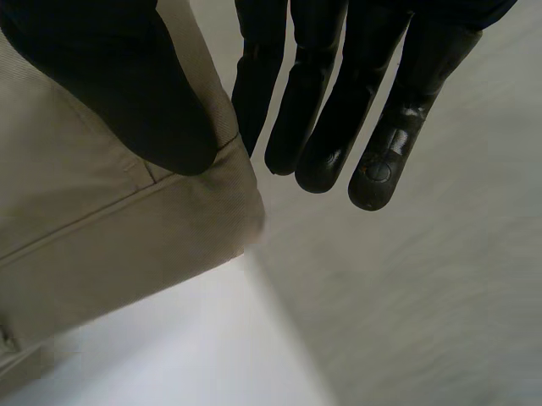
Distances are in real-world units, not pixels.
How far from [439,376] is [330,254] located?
0.998ft

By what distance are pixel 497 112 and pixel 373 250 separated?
0.326 metres

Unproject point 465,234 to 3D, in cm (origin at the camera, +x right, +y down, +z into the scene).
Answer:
(35.7, 6.2, 59.9)

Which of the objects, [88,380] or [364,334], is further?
[364,334]

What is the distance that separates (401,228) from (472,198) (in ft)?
0.431

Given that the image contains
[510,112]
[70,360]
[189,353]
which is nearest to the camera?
[70,360]

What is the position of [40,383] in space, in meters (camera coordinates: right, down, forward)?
(-0.190, 0.154, 0.276)

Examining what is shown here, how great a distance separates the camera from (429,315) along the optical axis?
24.54 inches

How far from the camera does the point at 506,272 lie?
1.911 ft

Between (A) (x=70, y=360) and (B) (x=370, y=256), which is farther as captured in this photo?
(B) (x=370, y=256)

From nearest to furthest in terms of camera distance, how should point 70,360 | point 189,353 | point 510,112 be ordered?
point 70,360
point 189,353
point 510,112

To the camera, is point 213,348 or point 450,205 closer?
point 213,348

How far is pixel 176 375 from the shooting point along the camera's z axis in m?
0.399

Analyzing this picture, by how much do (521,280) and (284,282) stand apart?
42.8 centimetres

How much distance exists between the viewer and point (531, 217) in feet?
1.862

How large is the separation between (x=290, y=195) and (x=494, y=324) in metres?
0.439

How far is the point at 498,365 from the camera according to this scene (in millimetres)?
594

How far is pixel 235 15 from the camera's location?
712 millimetres

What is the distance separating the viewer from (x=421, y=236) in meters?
0.622

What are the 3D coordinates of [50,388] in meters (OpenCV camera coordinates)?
(-0.184, 0.160, 0.280)

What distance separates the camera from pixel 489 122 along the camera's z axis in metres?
0.579

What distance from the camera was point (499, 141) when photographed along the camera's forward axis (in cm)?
57.6
